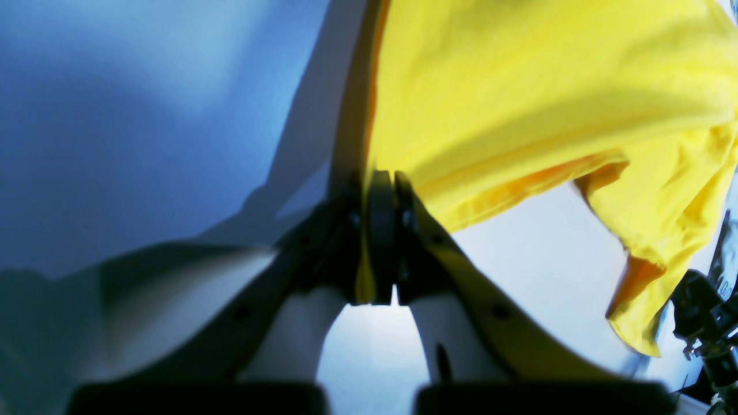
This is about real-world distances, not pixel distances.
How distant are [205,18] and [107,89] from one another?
0.035m

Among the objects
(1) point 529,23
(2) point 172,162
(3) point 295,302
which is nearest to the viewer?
(3) point 295,302

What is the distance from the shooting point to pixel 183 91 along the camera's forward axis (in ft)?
0.317

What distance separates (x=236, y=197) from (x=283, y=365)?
64mm

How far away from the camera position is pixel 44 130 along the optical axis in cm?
8.2

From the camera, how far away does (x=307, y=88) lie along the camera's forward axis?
4.54 inches

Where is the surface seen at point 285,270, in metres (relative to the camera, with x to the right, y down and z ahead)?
(-0.021, 0.014, 0.075)

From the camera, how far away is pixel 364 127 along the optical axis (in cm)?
13.0

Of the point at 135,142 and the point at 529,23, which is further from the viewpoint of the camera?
the point at 529,23

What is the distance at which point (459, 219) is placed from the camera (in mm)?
168

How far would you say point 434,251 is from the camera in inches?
3.15

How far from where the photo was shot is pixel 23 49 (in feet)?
0.251

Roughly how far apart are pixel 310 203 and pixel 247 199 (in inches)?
0.94

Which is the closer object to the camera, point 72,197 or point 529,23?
point 72,197

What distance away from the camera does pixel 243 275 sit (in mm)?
115

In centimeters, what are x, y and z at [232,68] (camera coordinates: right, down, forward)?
(-4.7, -4.7, 10.2)

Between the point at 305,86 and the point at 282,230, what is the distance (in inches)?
2.14

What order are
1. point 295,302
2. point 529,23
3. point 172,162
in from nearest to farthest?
point 295,302, point 172,162, point 529,23

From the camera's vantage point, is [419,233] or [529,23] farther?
[529,23]

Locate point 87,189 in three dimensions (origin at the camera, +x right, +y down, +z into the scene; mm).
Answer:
(-83, -6, 89)

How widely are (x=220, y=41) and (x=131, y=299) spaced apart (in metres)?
0.087

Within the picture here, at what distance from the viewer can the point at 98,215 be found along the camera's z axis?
91 millimetres

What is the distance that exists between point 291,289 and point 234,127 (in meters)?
0.065
